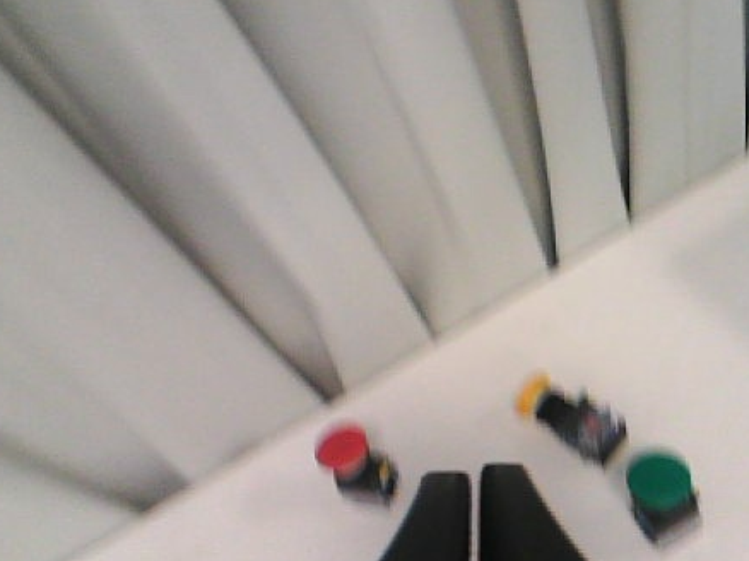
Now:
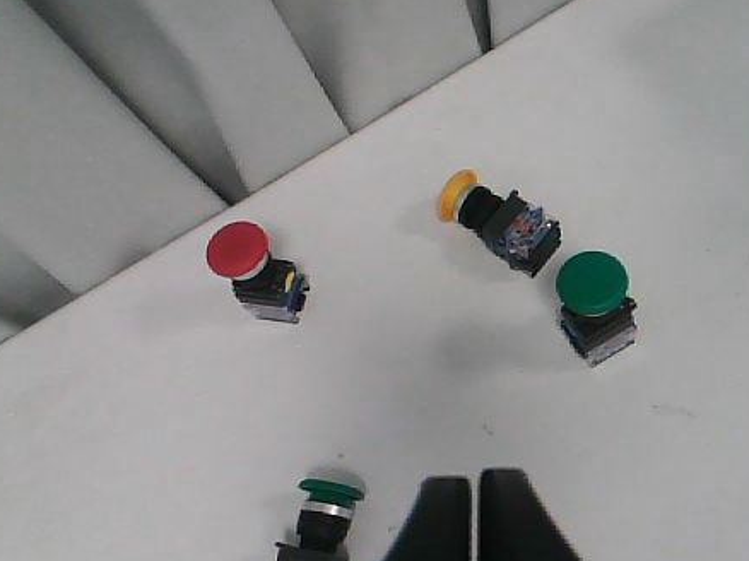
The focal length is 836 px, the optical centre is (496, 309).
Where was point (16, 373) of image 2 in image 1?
[131, 557]
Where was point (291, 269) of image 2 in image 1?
[384, 458]
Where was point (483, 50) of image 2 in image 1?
[549, 264]
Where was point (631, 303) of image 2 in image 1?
[696, 497]
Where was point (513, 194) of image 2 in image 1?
[583, 390]
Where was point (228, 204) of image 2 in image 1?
[325, 399]
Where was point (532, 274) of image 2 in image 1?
[602, 464]
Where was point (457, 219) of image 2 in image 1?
[534, 414]
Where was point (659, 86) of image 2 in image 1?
[710, 295]
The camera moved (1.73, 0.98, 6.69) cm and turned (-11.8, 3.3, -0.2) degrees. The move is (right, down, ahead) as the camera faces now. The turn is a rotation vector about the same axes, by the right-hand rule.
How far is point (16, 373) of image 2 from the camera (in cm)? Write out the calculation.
In image 1: (131, 557)
Lens distortion: small
Without the rotation = (131, 557) rotated by (11.8, -3.3, 0.2) degrees = (87, 381)
Disparity in x = 87 - 16 = 71 px
Pixels from centre = 87 - 496 = -409 px
Depth = (focal length × move right - pixels from centre × move ahead) / disparity = (836 × 1.73 - (-409) × 6.69) / 71 = (1446.28 - (-2736.21)) / 71 = 4182.49 / 71 = 58.9 cm
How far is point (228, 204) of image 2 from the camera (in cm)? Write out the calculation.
In image 1: (325, 399)
Lens distortion: small
Without the rotation = (325, 399) rotated by (11.8, -3.3, 0.2) degrees = (274, 226)
Disparity in x = 274 - 228 = 46 px
Pixels from centre = 274 - 496 = -222 px
Depth = (focal length × move right - pixels from centre × move ahead) / disparity = (836 × 1.73 - (-222) × 6.69) / 46 = (1446.28 - (-1485.18)) / 46 = 2931.46 / 46 = 63.7 cm
